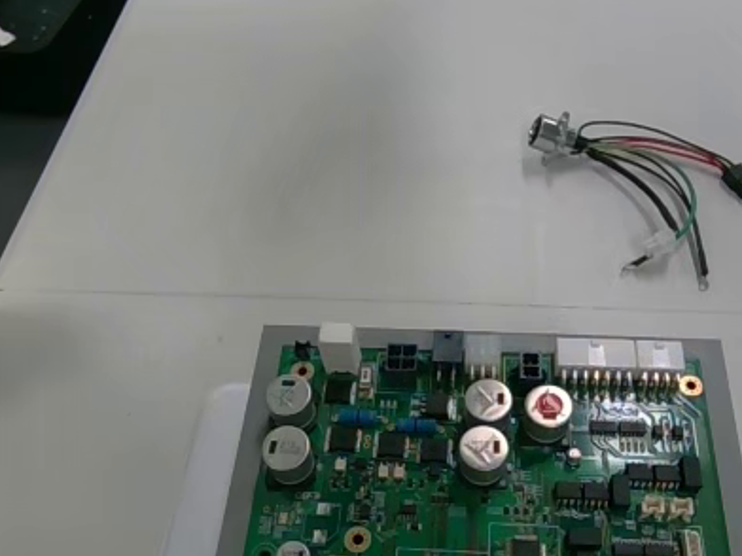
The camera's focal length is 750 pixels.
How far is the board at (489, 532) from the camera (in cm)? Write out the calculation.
Real size ≈ 17.2 cm
Edges: (248, 517), (730, 547)
Apparent size = √((730 − 248)² + (547 − 517)²) = 483 px
Depth = focal length × real size ÷ apparent size = 750 × 17.2 ÷ 483 = 26.7 cm
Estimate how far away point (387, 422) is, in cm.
29.2
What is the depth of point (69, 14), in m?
1.73
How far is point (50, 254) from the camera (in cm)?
53.4
